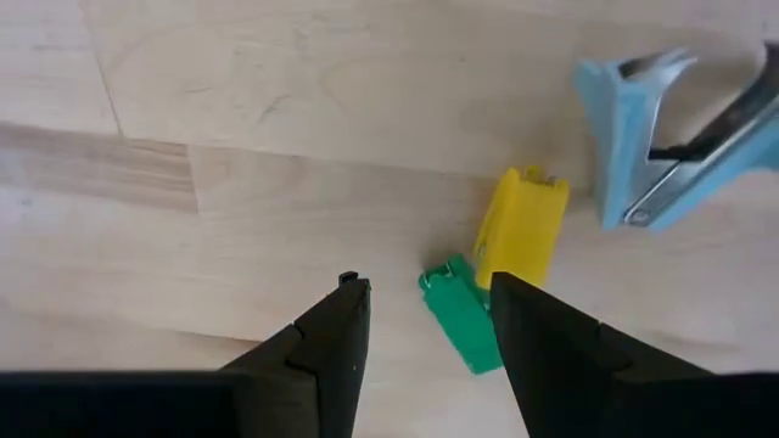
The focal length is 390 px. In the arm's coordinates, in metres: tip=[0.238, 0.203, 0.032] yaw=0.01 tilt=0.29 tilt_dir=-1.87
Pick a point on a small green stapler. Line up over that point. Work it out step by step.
Small green stapler: pixel (463, 309)
Going straight down, the gripper lands at: (430, 219)
Error right in the image ≈ 0.013 m
Error up in the image ≈ -0.021 m
Image right, in the arm's axes = (cos(yaw), sin(yaw)) = (cos(0.01), sin(0.01)) = (1.000, 0.010)
Image up, in the arm's axes = (-sin(yaw), cos(yaw)) = (-0.010, 1.000)
Move = error right × image right + error up × image up = 0.013 × (1.000, 0.010) + (-0.021) × (-0.010, 1.000) = (0.013, -0.021) m
Goal = tip + move = (0.238, 0.203) + (0.013, -0.021) = (0.251, 0.182) m
Length of the move = √(0.013² + (-0.021)²) = 0.025 m
Already lined up (within 0.02 m)? 0.025 ≥ 0.02, so no
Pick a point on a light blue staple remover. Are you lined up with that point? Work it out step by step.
Light blue staple remover: pixel (633, 134)
Going straight down, the gripper lands at: (430, 219)
Error right in the image ≈ 0.046 m
Error up in the image ≈ 0.042 m
Image right, in the arm's axes = (cos(yaw), sin(yaw)) = (cos(0.01), sin(0.01)) = (1.000, 0.010)
Image up, in the arm's axes = (-sin(yaw), cos(yaw)) = (-0.010, 1.000)
Move = error right × image right + error up × image up = 0.046 × (1.000, 0.010) + 0.042 × (-0.010, 1.000) = (0.046, 0.042) m
Goal = tip + move = (0.238, 0.203) + (0.046, 0.042) = (0.284, 0.245) m
Length of the move = √(0.046² + 0.042²) = 0.062 m
Lined up (within 0.02 m)? 0.062 ≥ 0.02, so no
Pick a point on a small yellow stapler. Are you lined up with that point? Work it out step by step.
Small yellow stapler: pixel (521, 229)
Going straight down, the gripper lands at: (430, 219)
Error right in the image ≈ 0.026 m
Error up in the image ≈ 0.011 m, ignoring height (the point only appears below the landing spot because of the viewpoint)
Image right, in the arm's axes = (cos(yaw), sin(yaw)) = (cos(0.01), sin(0.01)) = (1.000, 0.010)
Image up, in the arm's axes = (-sin(yaw), cos(yaw)) = (-0.010, 1.000)
Move = error right × image right + error up × image up = 0.026 × (1.000, 0.010) + 0.011 × (-0.010, 1.000) = (0.026, 0.011) m
Goal = tip + move = (0.238, 0.203) + (0.026, 0.011) = (0.264, 0.214) m
Length of the move = √(0.026² + 0.011²) = 0.028 m
Lined up (within 0.02 m)? 0.028 ≥ 0.02, so no
